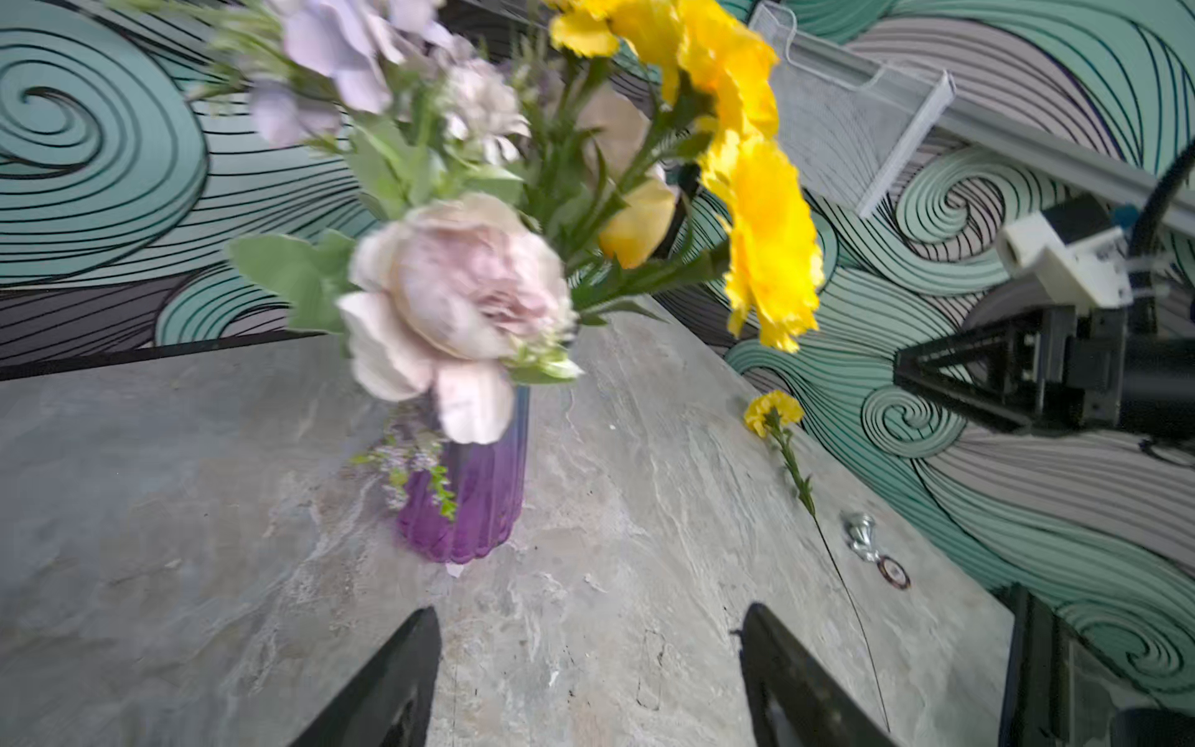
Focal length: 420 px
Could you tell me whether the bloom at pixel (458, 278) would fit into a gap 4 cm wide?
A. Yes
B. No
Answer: B
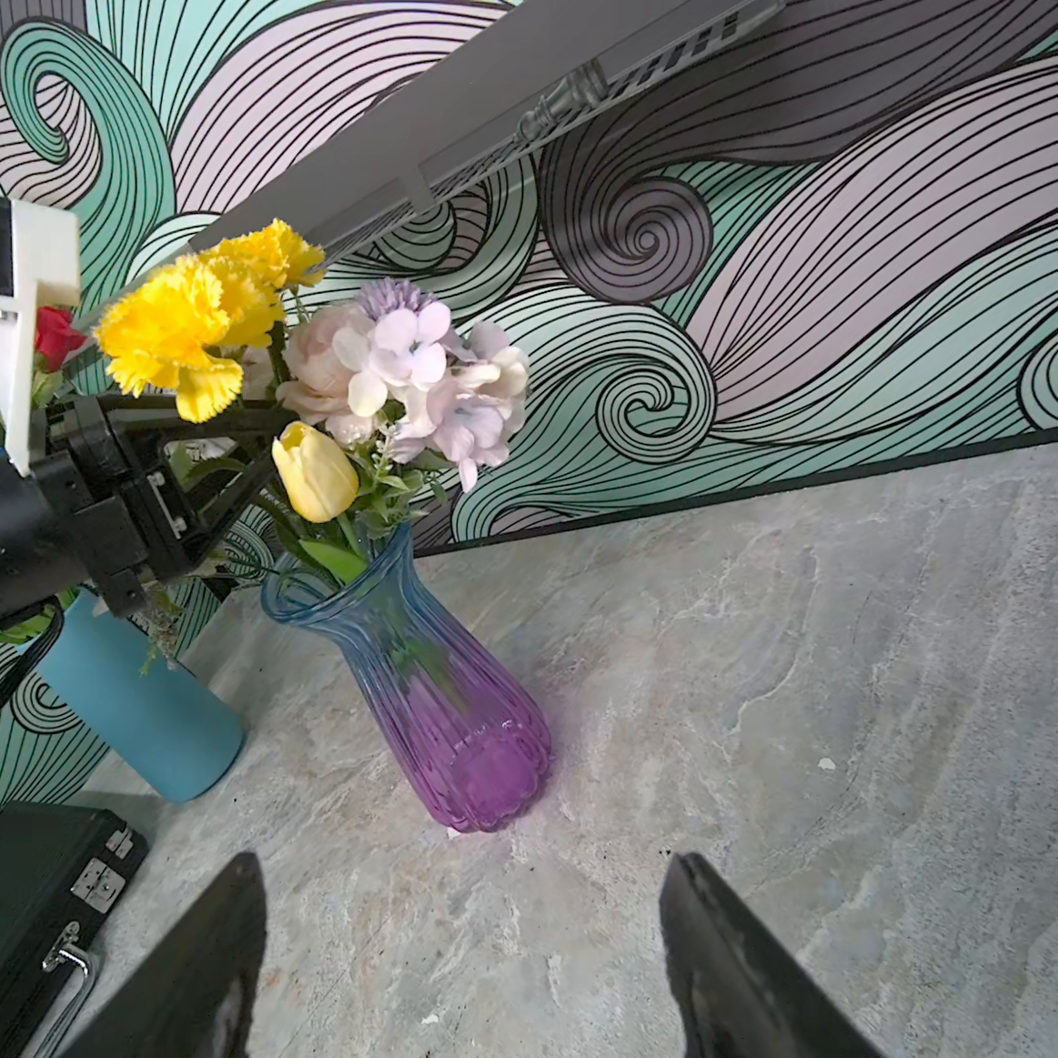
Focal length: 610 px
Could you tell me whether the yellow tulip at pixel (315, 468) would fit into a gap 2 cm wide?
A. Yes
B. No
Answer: B
